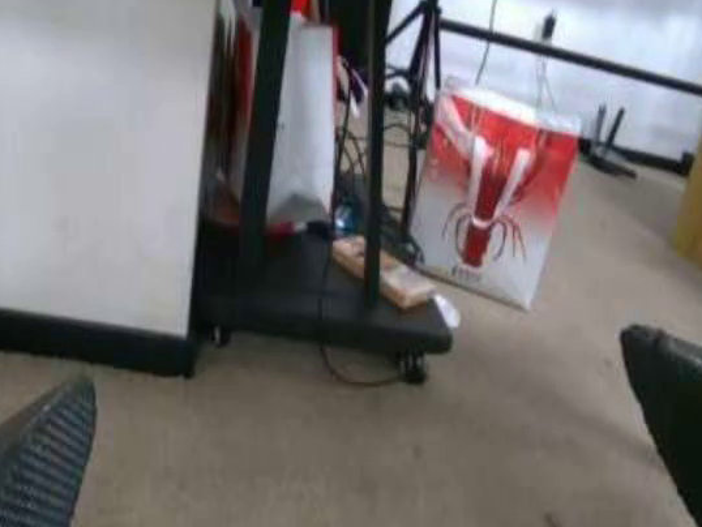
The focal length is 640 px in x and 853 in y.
Is the wheeled equipment stand at x=302, y=102 or is point x=24, y=258 the farther one from the camera? (Use "absent" if it's out of view.)
the wheeled equipment stand at x=302, y=102
